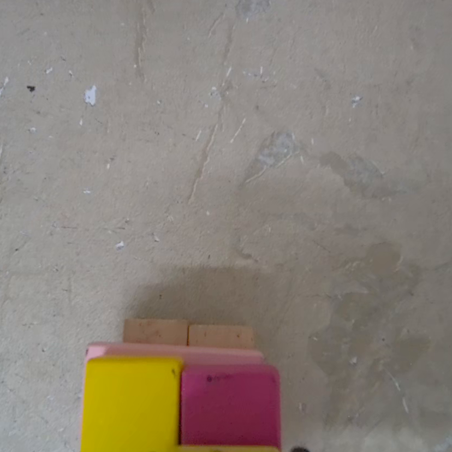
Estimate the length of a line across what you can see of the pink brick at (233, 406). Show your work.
Physical size ≈ 2.9 cm
Edges: (180, 406), (280, 406)
Size in pixels = 280 - 180 = 100 px
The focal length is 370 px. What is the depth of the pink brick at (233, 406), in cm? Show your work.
Depth = focal length · physical size / size in pixels = 370 · 2.9 / 100 = 10.7 cm
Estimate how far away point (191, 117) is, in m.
0.166
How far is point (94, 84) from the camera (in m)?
0.169
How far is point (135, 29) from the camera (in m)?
0.172
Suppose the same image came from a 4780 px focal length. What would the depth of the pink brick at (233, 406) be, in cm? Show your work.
Depth = focal length · physical size / size in pixels = 4780 · 2.9 / 100 = 138.6 cm
